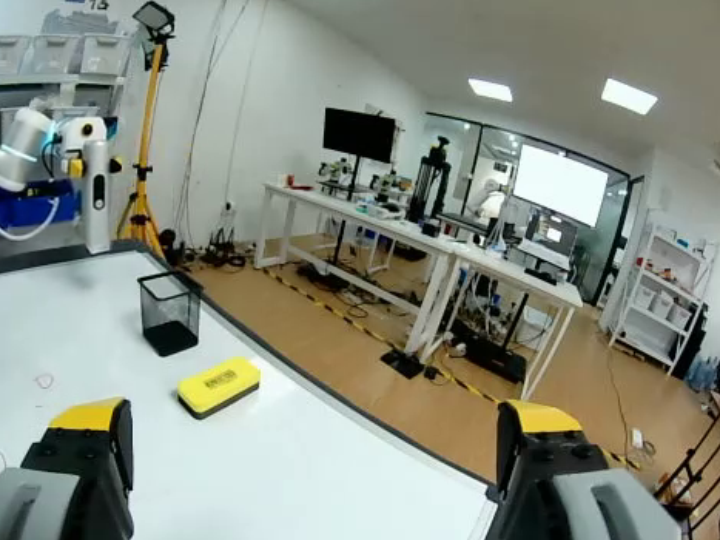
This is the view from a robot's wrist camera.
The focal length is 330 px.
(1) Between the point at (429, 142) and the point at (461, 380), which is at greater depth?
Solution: point at (429, 142)
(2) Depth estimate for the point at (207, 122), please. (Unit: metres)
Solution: 2.31
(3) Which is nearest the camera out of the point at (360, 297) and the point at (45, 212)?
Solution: point at (45, 212)
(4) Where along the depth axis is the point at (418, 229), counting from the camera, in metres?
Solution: 2.04
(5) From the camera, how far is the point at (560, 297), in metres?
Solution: 1.44
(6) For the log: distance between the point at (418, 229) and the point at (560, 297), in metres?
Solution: 0.98
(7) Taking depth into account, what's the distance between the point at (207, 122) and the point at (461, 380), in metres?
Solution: 2.75
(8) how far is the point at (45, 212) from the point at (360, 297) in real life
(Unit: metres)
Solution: 2.37
